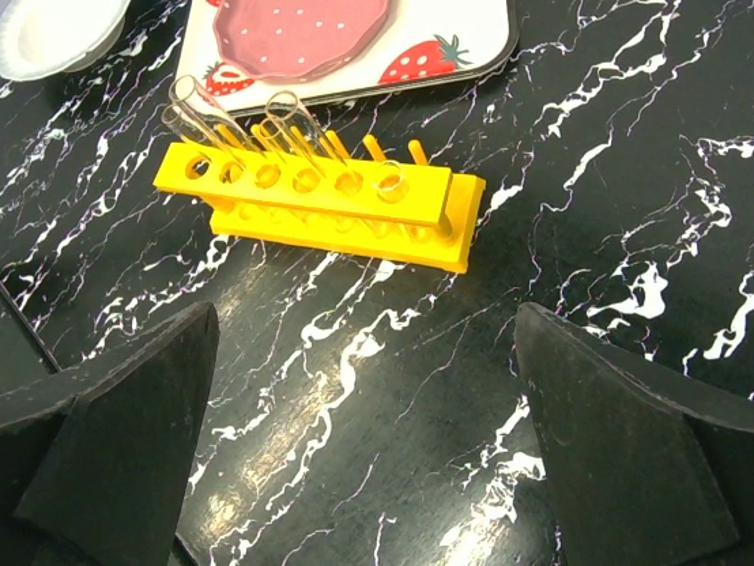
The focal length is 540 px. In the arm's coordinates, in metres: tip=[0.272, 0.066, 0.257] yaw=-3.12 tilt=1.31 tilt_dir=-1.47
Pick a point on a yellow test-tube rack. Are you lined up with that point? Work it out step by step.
Yellow test-tube rack: at (309, 199)
Where the gripper would land if lowered vertically: (468, 416)
Error right in the image ≈ -0.086 m
Error up in the image ≈ 0.134 m
Image right, in the arm's axes = (cos(yaw), sin(yaw)) = (cos(-3.12), sin(-3.12)) = (-1.000, -0.022)
Image up, in the arm's axes = (-sin(yaw), cos(yaw)) = (0.022, -1.000)
Move = error right · image right + error up · image up = -0.086 · (-1.000, -0.022) + 0.134 · (0.022, -1.000) = (0.089, -0.132) m
Target = tip + move = (0.272, 0.066) + (0.089, -0.132) = (0.361, -0.066) m
Distance to move = √(0.089² + (-0.132)²) = 0.159 m
Lined up (within 0.02 m)? 0.159 ≥ 0.02, so no
